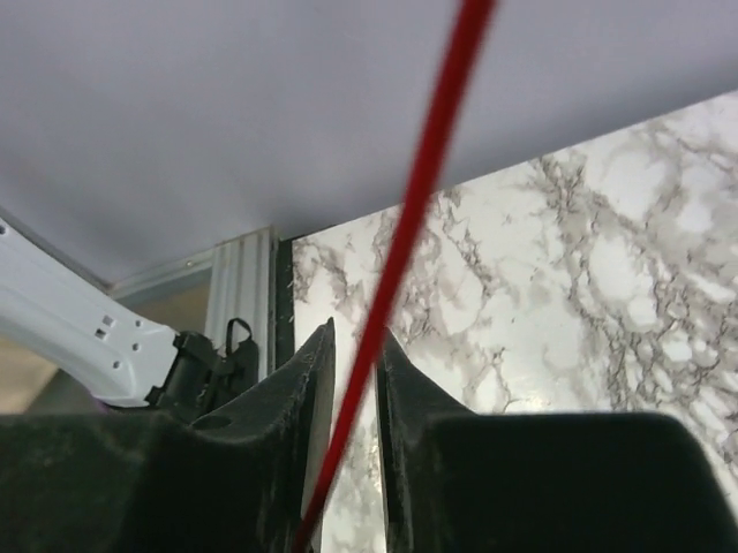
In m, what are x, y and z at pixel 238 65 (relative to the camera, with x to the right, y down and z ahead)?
(-0.144, -0.229, 0.482)

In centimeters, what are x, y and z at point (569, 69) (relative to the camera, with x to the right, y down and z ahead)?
(23.3, -24.8, 53.1)

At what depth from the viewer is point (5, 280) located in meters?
0.27

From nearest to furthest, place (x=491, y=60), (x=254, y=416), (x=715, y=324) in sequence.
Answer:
(x=254, y=416), (x=715, y=324), (x=491, y=60)

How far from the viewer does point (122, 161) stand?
55.3 cm

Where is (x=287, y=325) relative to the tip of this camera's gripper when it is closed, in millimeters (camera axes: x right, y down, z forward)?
(-97, 37, 403)

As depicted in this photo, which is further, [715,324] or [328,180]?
[328,180]

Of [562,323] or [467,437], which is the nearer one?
[467,437]

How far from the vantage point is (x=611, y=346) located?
16.01 inches

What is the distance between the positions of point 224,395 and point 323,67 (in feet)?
1.20

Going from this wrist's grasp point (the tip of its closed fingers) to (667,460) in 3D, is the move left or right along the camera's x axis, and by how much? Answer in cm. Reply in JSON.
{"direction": "right", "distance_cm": 2.7}

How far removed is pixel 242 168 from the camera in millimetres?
583

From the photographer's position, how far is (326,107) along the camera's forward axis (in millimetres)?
532

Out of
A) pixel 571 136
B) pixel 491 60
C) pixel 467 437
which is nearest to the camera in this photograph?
pixel 467 437

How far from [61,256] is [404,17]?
0.56 meters

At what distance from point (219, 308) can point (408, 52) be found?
0.39 metres

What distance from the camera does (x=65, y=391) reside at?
596 millimetres

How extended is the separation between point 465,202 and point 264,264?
0.28 m

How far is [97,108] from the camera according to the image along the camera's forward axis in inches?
19.57

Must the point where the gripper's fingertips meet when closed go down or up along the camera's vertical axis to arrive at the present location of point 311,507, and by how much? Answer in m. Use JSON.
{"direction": "down", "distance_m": 0.025}

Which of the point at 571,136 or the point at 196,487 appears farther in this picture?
the point at 571,136

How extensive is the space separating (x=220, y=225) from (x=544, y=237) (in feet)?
1.44

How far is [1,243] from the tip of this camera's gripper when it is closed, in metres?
0.26

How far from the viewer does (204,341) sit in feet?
1.33

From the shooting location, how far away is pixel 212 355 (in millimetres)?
409

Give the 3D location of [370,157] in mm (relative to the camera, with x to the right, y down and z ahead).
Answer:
(-2, -159, 592)

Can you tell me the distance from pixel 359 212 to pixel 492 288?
25.5 centimetres
